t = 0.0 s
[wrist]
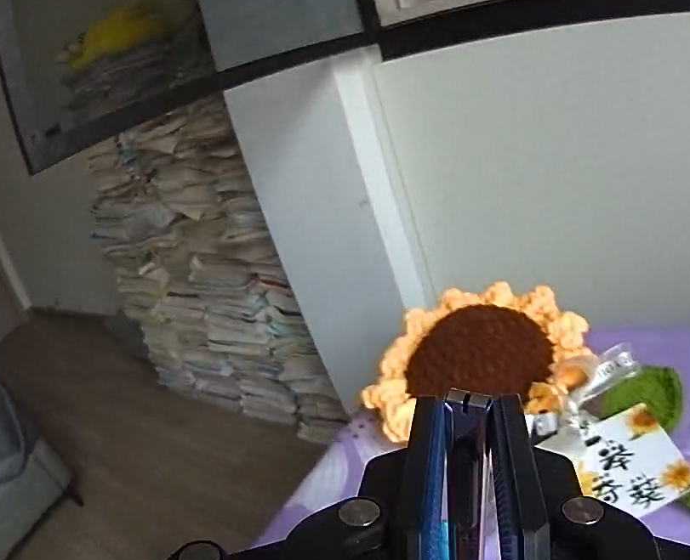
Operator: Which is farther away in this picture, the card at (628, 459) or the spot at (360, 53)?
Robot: spot at (360, 53)
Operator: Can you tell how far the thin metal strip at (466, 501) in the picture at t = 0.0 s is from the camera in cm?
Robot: 11.3
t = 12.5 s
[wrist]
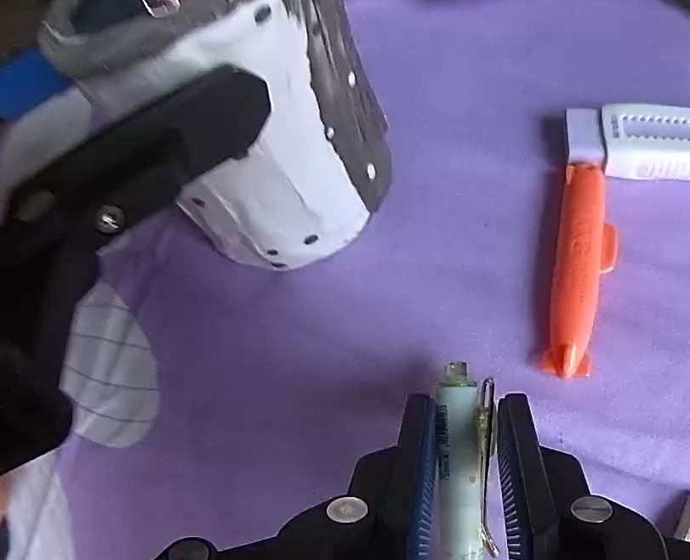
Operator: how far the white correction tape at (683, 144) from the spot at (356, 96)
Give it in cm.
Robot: 10.1
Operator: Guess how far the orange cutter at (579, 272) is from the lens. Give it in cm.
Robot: 13.0
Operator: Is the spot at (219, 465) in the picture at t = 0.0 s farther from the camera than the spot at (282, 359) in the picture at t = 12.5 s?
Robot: yes
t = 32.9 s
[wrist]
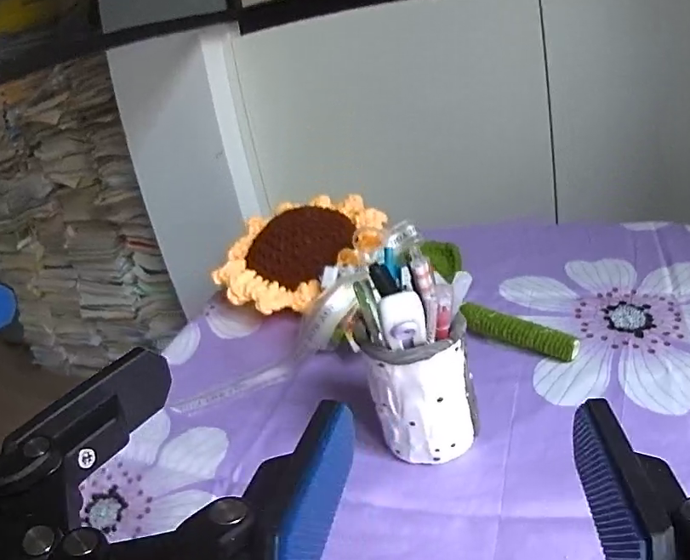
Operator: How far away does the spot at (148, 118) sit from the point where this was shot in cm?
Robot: 90.0
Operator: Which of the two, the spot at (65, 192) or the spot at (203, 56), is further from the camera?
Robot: spot at (65, 192)
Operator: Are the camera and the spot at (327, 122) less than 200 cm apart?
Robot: yes
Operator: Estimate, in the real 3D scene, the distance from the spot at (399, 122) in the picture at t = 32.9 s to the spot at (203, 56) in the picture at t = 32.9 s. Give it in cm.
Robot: 35.2
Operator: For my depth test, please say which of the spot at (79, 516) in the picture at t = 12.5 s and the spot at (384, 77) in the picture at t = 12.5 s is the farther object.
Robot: spot at (384, 77) in the picture at t = 12.5 s
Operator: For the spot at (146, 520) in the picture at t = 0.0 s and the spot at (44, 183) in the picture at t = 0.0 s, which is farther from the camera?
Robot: spot at (44, 183) in the picture at t = 0.0 s
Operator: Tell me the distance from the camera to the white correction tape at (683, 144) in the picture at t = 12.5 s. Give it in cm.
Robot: 13.3
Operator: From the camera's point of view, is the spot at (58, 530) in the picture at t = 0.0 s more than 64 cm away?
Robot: yes
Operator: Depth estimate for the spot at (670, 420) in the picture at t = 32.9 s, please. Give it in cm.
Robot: 30.8
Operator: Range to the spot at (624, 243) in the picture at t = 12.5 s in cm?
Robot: 14.1
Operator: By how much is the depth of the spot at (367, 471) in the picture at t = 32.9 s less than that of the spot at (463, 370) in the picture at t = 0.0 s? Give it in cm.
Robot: 6.3
